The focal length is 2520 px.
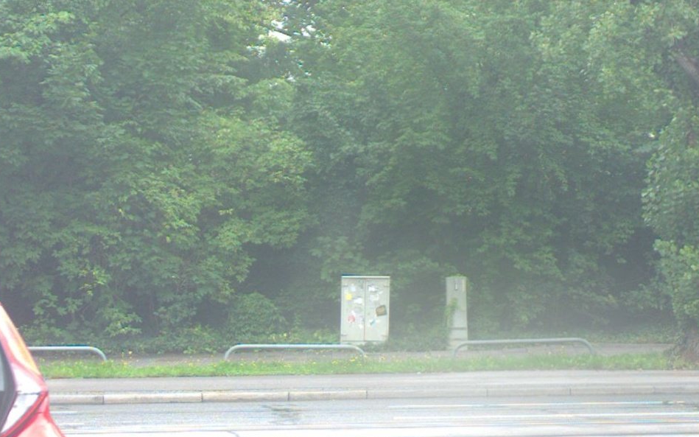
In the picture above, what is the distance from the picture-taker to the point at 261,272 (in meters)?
40.4

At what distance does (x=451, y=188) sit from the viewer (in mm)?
38191

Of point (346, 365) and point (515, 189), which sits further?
point (515, 189)

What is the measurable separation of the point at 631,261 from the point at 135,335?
8234mm

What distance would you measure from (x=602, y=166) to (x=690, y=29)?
326 inches

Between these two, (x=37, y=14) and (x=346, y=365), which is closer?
(x=346, y=365)

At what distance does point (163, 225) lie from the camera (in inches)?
1496

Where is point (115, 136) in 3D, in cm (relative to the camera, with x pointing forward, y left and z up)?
(3691, 343, 118)

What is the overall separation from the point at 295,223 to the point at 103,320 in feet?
10.8

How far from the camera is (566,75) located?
124 ft

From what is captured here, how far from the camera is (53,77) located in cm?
3706

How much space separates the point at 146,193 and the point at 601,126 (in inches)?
270

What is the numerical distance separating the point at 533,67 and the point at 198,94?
5.14 m

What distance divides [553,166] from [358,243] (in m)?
3.44

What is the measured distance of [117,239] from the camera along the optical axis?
40.3 meters

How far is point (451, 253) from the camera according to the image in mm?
40447

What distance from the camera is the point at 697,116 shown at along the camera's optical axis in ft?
125

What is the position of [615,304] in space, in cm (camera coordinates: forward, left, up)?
(4087, -430, -138)

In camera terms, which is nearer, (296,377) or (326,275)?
(296,377)

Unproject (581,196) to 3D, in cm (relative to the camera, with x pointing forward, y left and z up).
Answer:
(3835, -352, 33)

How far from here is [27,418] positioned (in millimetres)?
8598
